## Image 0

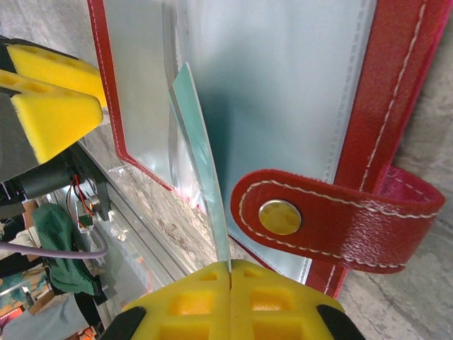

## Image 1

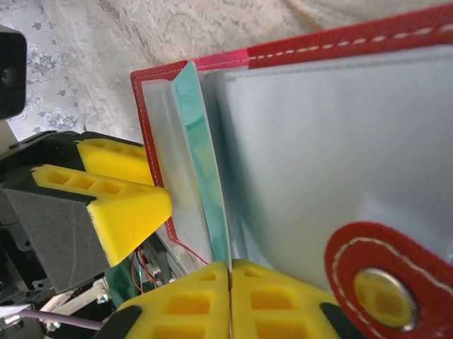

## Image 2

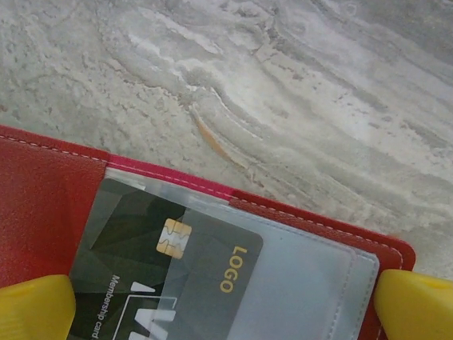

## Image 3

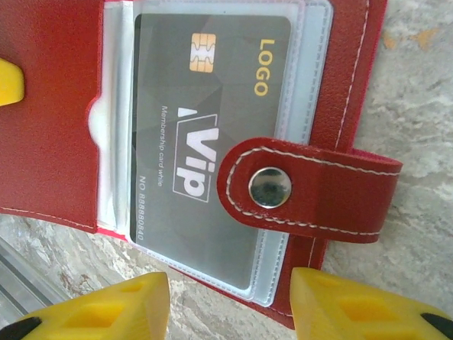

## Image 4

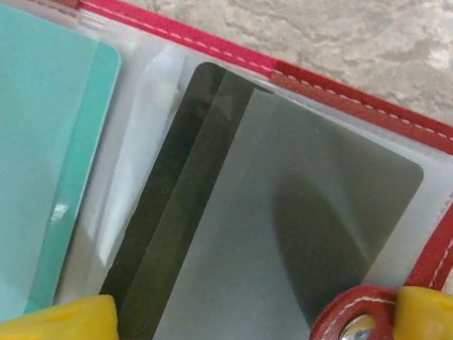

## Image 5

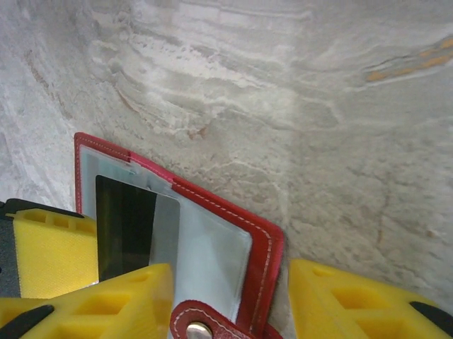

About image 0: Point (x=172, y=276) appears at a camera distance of 23.6 cm.
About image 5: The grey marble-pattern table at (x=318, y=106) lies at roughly 8.2 cm from the camera.
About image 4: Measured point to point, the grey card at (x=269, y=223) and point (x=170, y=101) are 3.4 cm apart.
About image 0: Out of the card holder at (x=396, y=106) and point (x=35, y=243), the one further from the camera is point (x=35, y=243).
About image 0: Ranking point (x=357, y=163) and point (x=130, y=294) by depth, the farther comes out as point (x=130, y=294).
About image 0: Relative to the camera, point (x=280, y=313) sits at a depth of 6.0 cm.
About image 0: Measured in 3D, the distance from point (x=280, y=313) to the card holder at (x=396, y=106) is 5.2 cm.
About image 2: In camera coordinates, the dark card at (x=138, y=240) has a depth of 9.7 cm.
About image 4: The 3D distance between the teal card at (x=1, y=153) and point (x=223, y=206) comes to 5.0 cm.
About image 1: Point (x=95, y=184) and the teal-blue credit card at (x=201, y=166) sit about 6.0 cm from each other.
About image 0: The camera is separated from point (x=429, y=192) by 6.0 cm.
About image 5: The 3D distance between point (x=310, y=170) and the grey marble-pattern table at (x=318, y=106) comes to 2.0 cm.
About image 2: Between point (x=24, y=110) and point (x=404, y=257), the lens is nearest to point (x=404, y=257).
